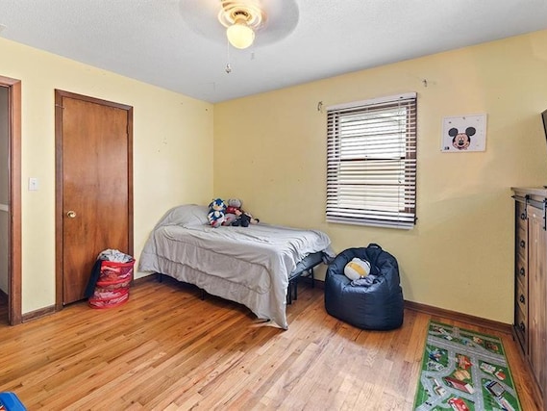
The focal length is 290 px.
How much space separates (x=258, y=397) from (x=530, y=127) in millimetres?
2786

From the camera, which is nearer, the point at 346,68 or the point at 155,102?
the point at 346,68

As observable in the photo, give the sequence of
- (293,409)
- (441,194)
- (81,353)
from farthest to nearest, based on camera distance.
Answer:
1. (441,194)
2. (81,353)
3. (293,409)

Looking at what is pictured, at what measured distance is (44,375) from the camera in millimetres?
1843

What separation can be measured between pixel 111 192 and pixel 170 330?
1.68m

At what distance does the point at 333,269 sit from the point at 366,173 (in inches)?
41.8

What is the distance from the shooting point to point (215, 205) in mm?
3695

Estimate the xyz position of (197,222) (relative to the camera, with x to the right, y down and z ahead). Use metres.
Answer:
(-0.95, 0.22, 3.58)

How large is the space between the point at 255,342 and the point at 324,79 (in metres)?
2.76

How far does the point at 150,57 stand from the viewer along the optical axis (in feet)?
8.86

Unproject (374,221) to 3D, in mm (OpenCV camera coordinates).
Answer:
(1042, 169, 2952)

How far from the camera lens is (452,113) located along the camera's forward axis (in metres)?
2.52

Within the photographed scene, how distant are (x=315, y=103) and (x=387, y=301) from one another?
223 centimetres

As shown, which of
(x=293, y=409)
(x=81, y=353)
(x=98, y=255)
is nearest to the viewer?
(x=293, y=409)

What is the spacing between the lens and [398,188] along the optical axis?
2824 mm

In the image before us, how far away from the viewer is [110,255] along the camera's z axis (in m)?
2.98

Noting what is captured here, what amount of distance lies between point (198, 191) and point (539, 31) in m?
3.85

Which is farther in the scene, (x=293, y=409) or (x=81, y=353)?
(x=81, y=353)

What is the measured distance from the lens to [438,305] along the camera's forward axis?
2655mm

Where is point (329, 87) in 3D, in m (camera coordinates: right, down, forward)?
(0.62, -1.32, 3.20)

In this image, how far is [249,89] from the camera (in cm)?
358

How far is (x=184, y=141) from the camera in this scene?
3.90 metres

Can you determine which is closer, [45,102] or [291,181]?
[45,102]
